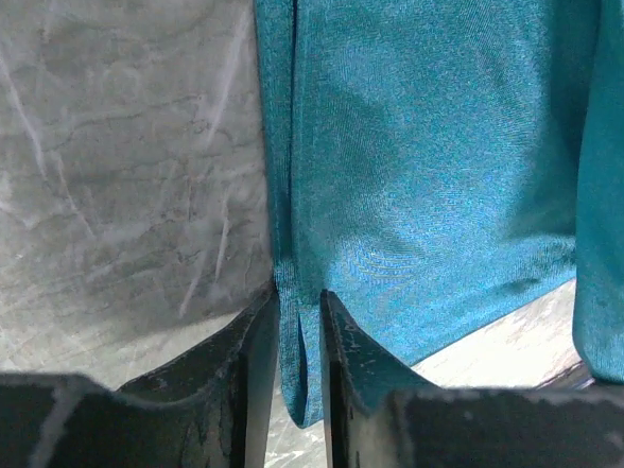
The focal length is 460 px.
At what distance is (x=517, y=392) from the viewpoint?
0.033 meters

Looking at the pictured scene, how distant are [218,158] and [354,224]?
54mm

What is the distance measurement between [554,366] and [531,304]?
0.172 metres

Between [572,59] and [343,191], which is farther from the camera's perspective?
[572,59]

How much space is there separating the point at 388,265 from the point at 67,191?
110 millimetres

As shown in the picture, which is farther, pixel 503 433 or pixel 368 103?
pixel 368 103

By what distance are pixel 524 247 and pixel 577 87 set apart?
0.074 m

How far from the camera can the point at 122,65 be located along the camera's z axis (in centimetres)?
8.8

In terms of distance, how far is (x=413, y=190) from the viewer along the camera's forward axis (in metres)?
0.152

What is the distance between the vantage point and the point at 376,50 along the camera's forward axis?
115 mm

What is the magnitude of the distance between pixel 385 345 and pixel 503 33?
129 millimetres

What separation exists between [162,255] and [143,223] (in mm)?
12

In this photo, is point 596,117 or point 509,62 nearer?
point 509,62

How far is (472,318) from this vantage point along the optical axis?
0.227 meters

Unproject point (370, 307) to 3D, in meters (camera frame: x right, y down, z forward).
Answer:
(0.023, 0.029, 0.178)

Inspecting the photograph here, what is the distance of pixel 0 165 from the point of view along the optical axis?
0.288ft

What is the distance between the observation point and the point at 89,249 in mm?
108

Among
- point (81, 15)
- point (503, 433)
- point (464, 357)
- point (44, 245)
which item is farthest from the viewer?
point (464, 357)

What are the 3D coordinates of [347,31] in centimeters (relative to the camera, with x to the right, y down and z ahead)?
(0.8, -4.8, 10.8)

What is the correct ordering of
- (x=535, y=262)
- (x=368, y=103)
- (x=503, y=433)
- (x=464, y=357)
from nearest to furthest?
(x=503, y=433)
(x=368, y=103)
(x=535, y=262)
(x=464, y=357)

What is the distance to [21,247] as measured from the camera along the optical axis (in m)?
0.099

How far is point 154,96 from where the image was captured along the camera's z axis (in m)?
0.095

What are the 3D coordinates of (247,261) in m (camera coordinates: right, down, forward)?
(-0.019, 0.008, 0.136)
